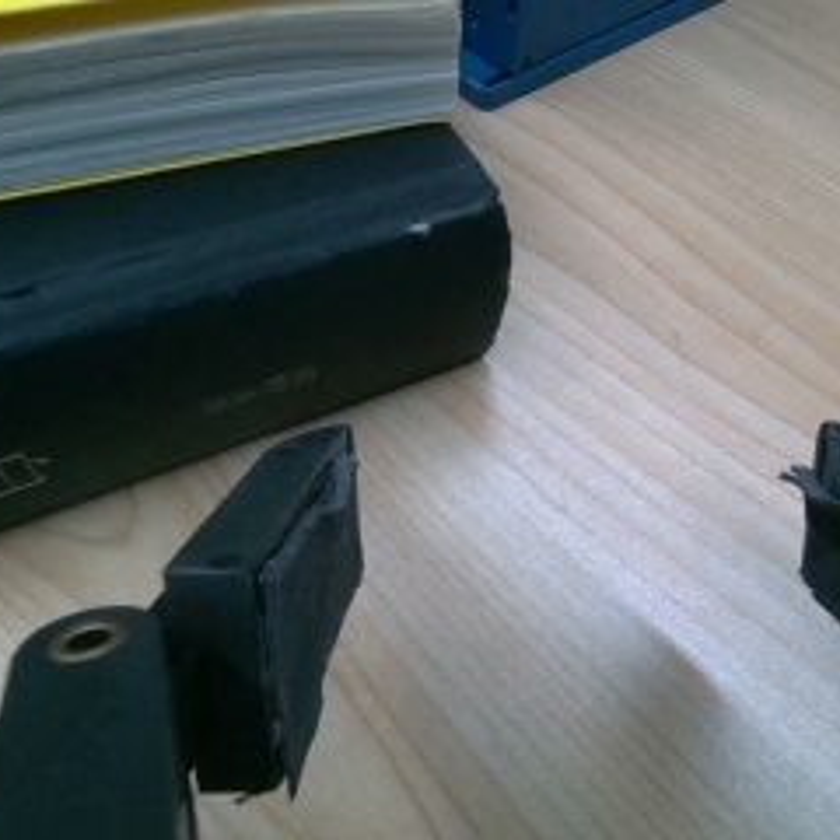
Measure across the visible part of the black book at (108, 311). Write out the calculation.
Physical size ~ 4.2 cm
Edges: (68, 195), (162, 466)
Size in the image = sqrt((162 - 68)**2 + (466 - 195)**2) = 287 px
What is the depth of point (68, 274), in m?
0.103
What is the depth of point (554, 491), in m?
0.135
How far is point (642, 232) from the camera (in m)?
0.175
